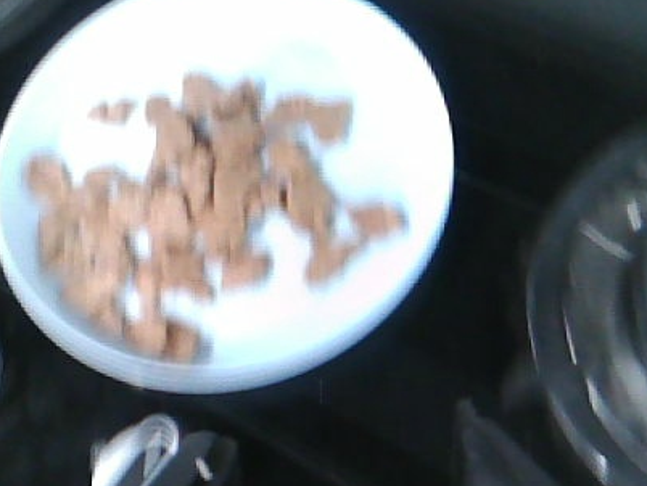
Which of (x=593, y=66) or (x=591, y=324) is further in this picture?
(x=593, y=66)

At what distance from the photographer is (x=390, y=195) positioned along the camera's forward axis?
314 mm

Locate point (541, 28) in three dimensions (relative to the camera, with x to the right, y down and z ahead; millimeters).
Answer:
(93, -91, 343)

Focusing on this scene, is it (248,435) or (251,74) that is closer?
(248,435)

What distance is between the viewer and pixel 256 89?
347 millimetres

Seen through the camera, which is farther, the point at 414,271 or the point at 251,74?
the point at 251,74

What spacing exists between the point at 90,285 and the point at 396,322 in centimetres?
12.0

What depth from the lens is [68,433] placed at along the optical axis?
30.7cm

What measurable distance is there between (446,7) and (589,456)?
19.7cm

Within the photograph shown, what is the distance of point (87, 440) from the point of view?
0.306 m

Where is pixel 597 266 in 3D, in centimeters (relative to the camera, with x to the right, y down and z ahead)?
(10.2, 0.9, 29.5)

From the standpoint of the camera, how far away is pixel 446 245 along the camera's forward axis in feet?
1.036

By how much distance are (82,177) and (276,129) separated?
0.083 m

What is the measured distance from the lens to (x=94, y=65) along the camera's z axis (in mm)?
347

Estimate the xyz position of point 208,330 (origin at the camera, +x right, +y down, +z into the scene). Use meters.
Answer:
(-0.044, 0.033, 0.300)

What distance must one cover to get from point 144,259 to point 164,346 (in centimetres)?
4.1

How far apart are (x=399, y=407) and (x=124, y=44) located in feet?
0.646

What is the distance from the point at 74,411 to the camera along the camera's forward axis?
31.0 cm

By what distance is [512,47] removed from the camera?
341mm

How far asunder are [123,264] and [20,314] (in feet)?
0.162

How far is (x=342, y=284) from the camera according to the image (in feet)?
0.980
